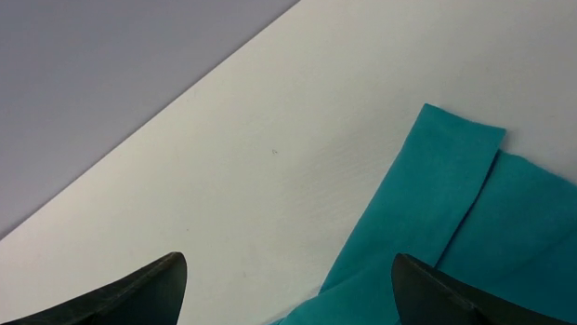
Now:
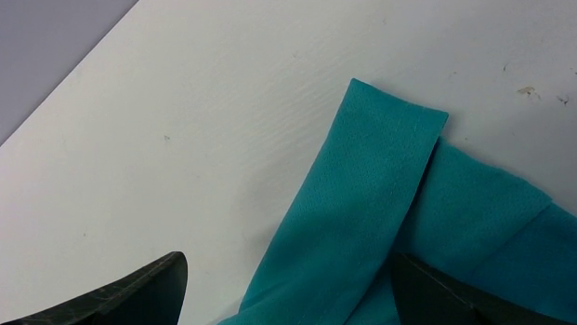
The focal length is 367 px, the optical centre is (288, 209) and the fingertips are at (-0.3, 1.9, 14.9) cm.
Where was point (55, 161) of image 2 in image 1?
[165, 165]
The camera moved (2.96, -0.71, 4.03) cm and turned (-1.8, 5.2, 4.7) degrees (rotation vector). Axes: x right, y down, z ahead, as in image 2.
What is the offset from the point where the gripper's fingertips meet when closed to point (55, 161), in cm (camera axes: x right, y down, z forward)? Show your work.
Same point in image 1: (165, 165)
Lens distortion: small
Corrected for the turn = (165, 165) rotated by (1.8, -5.2, -4.7) degrees = (122, 164)
Shift in x = 122 - 55 = 67 px
Pixels from centre = 122 - 288 = -166 px
Depth = (focal length × move right - pixels from centre × move ahead) / shift = (367 × 2.96 - (-166) × 4.03) / 67 = (1086.32 - (-668.98)) / 67 = 1755.3 / 67 = 26.2 cm
Right of the camera ≈ -16.9 cm
Down from the camera ≈ -3.5 cm
Offset = (right, down, depth) - fingertips = (-16.9, -3.5, 26.2) - (-0.3, 1.9, 14.9) = (-16.6, -5.4, 11.3) cm
Between the fingers? no
